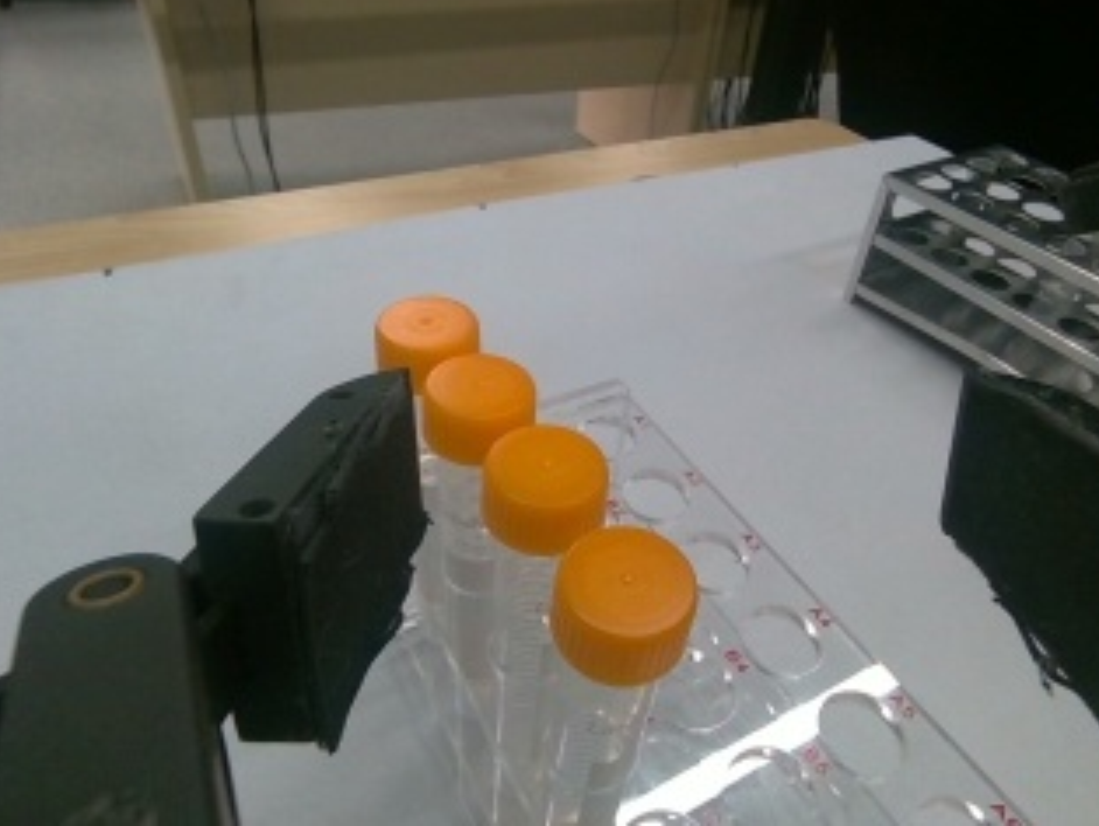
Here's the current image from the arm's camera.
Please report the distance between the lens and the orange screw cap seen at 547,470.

approximately 4.9 inches

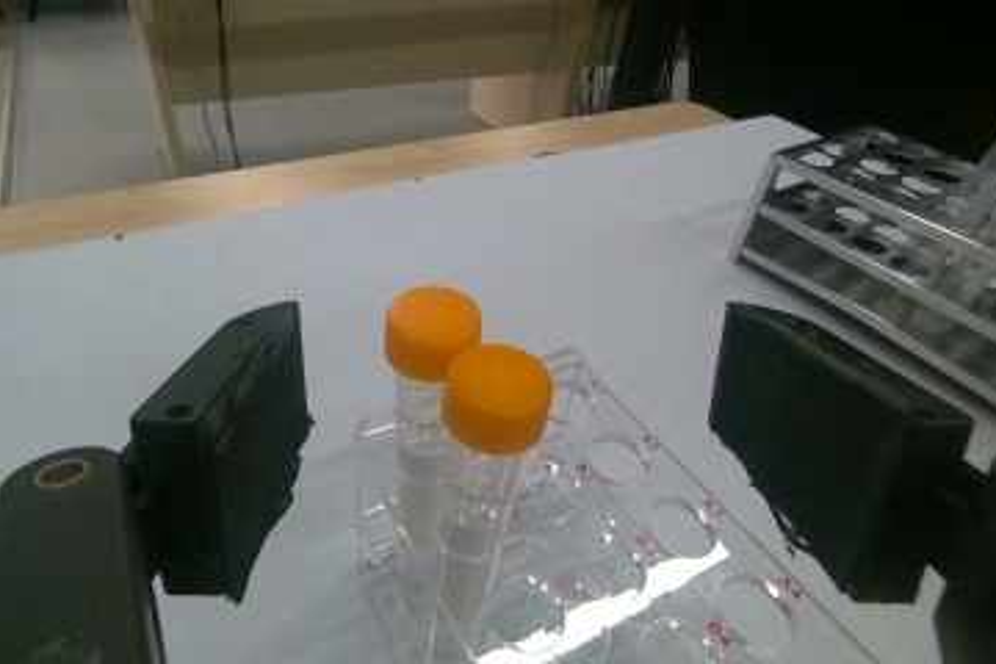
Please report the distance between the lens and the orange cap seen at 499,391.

approximately 4.4 inches

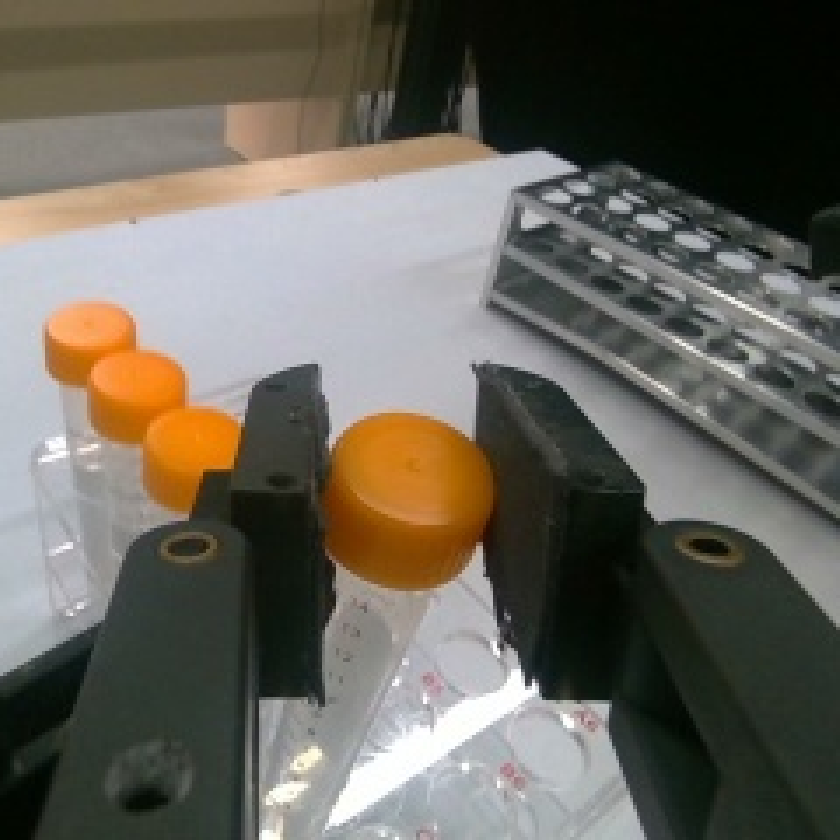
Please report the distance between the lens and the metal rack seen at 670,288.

approximately 14.8 inches

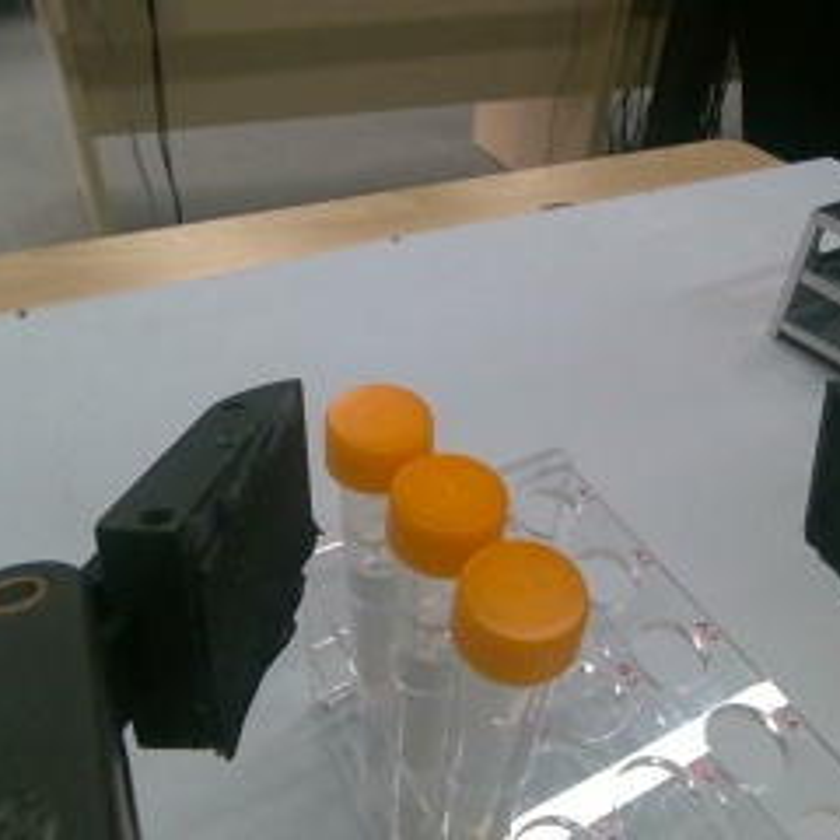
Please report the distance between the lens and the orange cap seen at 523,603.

approximately 4.5 inches

